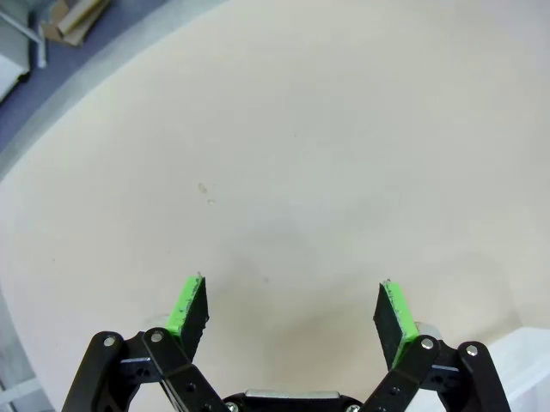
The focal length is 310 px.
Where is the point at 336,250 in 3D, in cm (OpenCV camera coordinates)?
(4.8, 3.1, 23.7)

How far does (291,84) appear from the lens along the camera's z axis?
255mm

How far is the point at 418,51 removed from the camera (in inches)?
9.51

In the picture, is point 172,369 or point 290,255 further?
point 290,255

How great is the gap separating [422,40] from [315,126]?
0.461 ft

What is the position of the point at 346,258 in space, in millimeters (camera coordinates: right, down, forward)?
(55, 37, 235)

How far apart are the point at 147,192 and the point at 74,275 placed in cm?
12.4

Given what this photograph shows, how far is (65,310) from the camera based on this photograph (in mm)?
269

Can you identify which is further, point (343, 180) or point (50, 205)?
point (50, 205)

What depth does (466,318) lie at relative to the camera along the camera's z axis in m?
0.215

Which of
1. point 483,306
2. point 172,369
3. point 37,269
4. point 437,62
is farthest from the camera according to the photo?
point 37,269

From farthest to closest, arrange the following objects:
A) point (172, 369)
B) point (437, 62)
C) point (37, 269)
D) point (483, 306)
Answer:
point (37, 269) → point (437, 62) → point (483, 306) → point (172, 369)

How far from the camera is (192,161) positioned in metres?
0.262

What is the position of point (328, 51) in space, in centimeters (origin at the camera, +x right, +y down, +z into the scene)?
(4.8, -14.4, 25.4)

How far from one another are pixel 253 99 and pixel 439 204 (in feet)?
0.589

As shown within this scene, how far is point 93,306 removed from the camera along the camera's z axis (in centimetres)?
26.4

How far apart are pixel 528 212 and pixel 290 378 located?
0.256 m

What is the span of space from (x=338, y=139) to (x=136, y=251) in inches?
7.93

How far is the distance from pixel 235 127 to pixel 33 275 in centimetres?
29.0

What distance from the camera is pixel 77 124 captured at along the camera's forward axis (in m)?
0.288

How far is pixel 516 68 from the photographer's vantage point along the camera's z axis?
225 mm

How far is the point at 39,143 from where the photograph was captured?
0.297m

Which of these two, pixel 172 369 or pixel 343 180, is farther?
pixel 343 180
